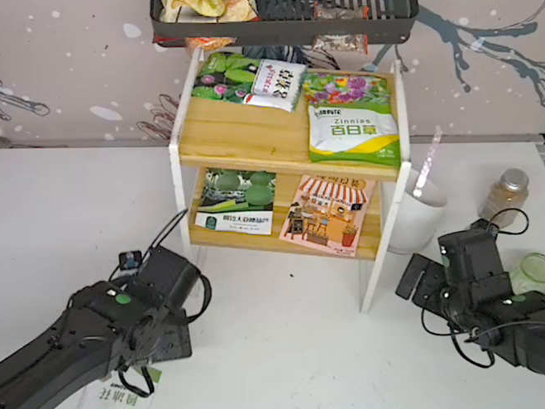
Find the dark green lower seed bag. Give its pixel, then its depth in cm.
(241, 203), 92.9 cm
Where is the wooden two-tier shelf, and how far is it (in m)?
(279, 159), 0.755 m
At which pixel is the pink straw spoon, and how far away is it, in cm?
(422, 178), 103.5 cm
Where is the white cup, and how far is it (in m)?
(433, 194), 1.028 m
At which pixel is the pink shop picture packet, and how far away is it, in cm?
(330, 214), 91.0 cm
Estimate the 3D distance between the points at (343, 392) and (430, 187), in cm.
37.7
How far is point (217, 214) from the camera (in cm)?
91.1
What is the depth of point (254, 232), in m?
0.894
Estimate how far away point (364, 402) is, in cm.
89.1
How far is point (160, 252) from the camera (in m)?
0.700
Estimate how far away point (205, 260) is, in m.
1.057
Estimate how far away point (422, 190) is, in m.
1.032
